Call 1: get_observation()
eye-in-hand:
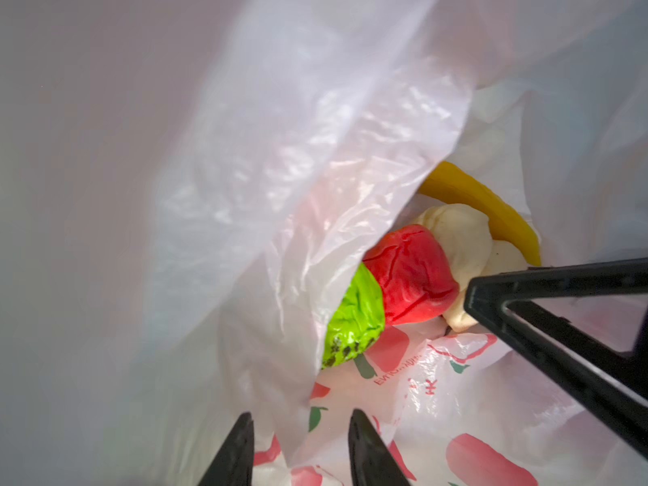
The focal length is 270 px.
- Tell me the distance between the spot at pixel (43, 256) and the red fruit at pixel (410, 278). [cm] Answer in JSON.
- {"answer_cm": 19.7}
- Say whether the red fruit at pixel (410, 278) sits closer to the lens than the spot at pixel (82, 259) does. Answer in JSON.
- {"answer": false}
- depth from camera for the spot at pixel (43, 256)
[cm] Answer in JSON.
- {"answer_cm": 11.8}
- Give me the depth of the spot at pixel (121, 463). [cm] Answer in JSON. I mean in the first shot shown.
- {"answer_cm": 11.3}
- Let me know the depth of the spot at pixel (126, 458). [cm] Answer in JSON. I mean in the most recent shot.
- {"answer_cm": 11.5}
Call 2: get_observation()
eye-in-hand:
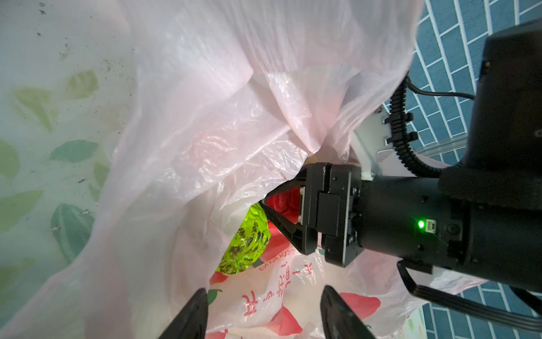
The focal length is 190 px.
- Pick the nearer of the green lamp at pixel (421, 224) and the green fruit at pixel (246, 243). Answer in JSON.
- {"answer": "green lamp"}
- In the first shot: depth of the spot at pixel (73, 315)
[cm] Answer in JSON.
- {"answer_cm": 11.9}
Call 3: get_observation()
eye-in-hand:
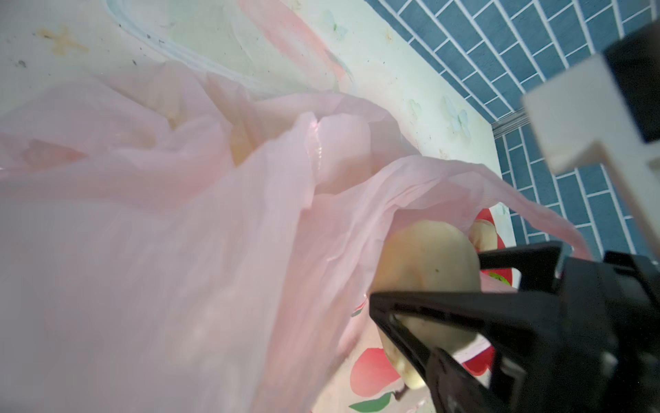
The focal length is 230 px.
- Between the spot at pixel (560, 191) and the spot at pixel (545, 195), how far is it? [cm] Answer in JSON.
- {"answer_cm": 2.7}
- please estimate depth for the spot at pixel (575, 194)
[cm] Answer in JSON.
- {"answer_cm": 55.1}
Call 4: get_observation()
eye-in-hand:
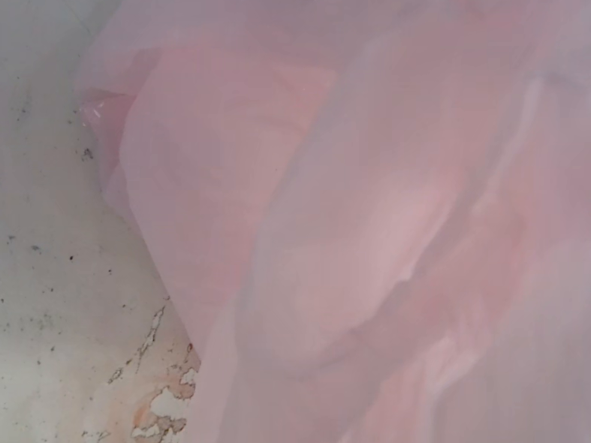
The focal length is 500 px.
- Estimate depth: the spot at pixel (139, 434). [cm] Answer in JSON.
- {"answer_cm": 20.7}
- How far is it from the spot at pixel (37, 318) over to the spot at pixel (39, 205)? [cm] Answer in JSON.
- {"answer_cm": 4.4}
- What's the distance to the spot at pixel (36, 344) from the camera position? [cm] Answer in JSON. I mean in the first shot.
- {"answer_cm": 10.8}
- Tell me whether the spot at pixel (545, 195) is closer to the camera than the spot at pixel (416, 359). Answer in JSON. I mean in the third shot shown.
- {"answer": false}
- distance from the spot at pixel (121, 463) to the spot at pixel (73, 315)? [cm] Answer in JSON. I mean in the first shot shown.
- {"answer_cm": 7.0}
